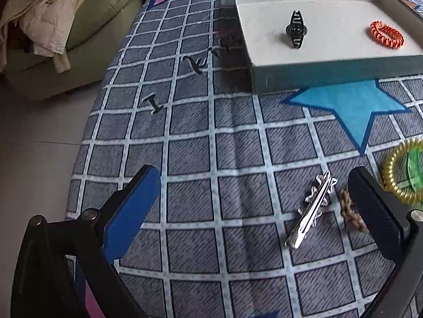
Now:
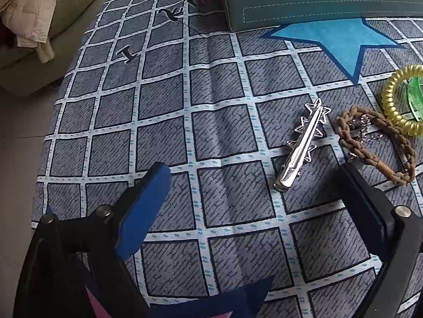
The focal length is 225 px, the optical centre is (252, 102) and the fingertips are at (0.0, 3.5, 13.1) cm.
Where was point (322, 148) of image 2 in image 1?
[327, 214]
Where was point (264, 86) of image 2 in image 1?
[281, 155]
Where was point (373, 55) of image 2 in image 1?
[381, 123]
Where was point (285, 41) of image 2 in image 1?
[302, 108]
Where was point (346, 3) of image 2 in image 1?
[361, 67]
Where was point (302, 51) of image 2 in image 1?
[317, 120]
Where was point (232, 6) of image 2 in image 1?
[256, 74]
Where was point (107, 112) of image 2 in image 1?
[136, 162]
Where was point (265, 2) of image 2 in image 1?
[286, 70]
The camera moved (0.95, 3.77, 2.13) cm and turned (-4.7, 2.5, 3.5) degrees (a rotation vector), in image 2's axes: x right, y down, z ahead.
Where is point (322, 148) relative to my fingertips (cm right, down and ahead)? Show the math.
In image 1: (327, 214)
Lens distortion: too large to triangulate
Depth by eye ≈ 12.8 cm
Right of the camera ≈ 4.2 cm
Down from the camera ≈ 2.8 cm
Offset = (right, down, depth) - fingertips = (4.2, 2.8, 12.8) - (0.0, 3.5, 13.1) = (4.2, -0.7, -0.3) cm
Between the fingers? maybe
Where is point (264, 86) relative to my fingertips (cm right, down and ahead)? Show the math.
In image 1: (281, 155)
Lens distortion: small
Corrected for the turn = (281, 155) rotated by (4.7, -2.5, -3.5) degrees = (273, 134)
Shift in y = 134 - 86 = 48 px
Pixels from centre = 134 - 102 = 32 px
Depth = (focal length × move down - pixels from centre × move ahead) / shift = (225 × 3.77 - 32 × 2.13) / 48 = (848.25 - 68.16) / 48 = 780.09 / 48 = 16.3 cm
Right of the camera = (x - centre x) × depth / focal length = (264 - 252) × 16.3 / 225 = 0.9 cm
Down from the camera = (y - centre y) × depth / focal length = (86 - 102) × 16.3 / 225 = -1.2 cm
Offset = (right, down, depth) - fingertips = (0.9, -1.2, 16.3) - (0.0, 3.5, 13.1) = (0.9, -4.7, 3.2) cm
Between the fingers? no
